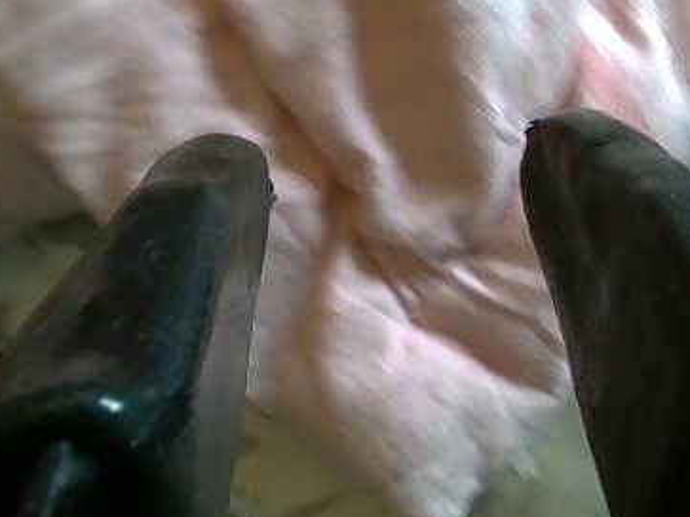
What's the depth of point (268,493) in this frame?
8.2 in

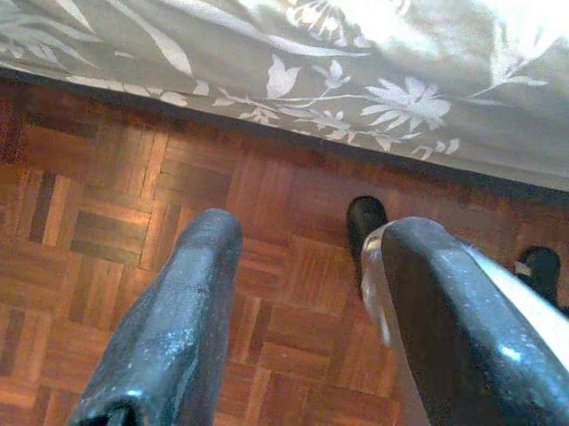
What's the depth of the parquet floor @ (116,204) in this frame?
26.2 in

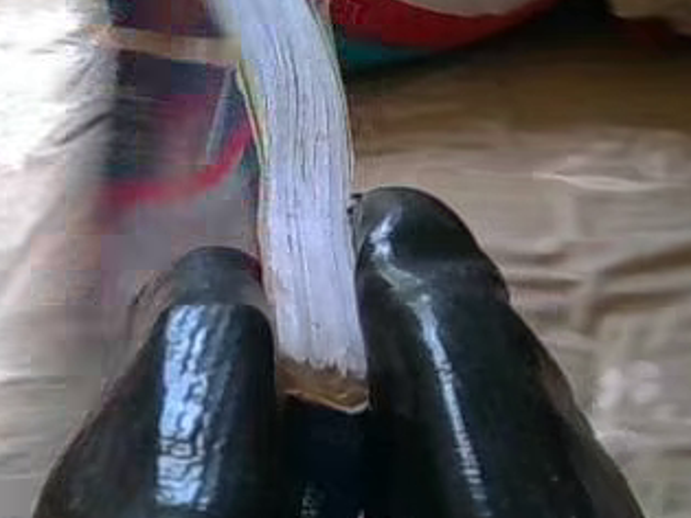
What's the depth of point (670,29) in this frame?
34.4 in

